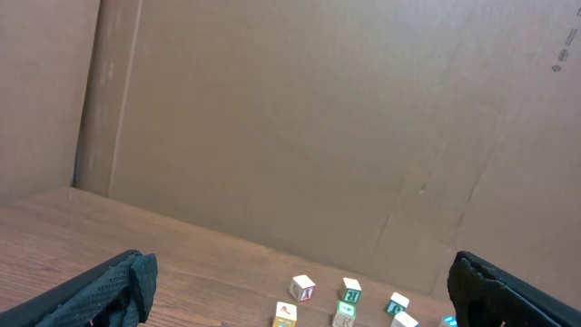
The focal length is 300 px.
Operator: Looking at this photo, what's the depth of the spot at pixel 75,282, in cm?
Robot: About 6.9 centimetres
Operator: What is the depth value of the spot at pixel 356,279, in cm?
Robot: About 64.2 centimetres
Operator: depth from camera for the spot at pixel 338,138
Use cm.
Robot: About 61.1 centimetres
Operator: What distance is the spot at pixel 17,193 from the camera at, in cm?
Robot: About 60.0 centimetres
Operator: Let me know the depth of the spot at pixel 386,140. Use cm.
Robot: About 59.9 centimetres
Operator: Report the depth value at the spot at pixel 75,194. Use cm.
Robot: About 66.2 centimetres
